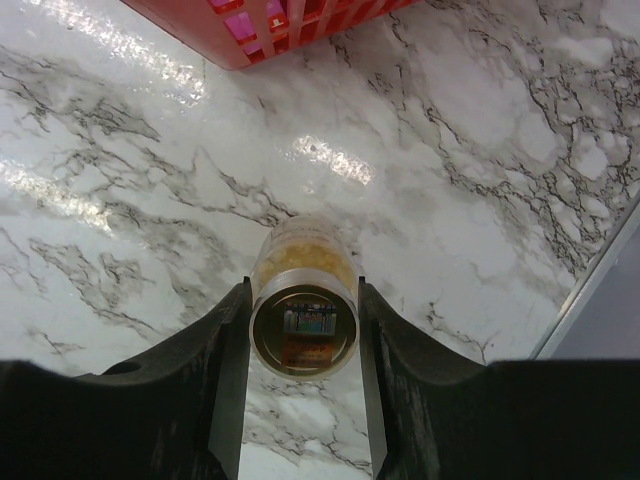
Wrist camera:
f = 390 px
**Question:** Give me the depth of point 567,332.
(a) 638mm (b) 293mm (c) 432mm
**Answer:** (b)

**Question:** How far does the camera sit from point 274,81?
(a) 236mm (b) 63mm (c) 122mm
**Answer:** (a)

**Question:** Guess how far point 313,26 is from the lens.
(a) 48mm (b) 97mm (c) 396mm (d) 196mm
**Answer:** (d)

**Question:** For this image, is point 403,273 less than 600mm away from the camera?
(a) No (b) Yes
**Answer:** (b)

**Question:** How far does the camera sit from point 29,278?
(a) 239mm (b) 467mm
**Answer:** (a)

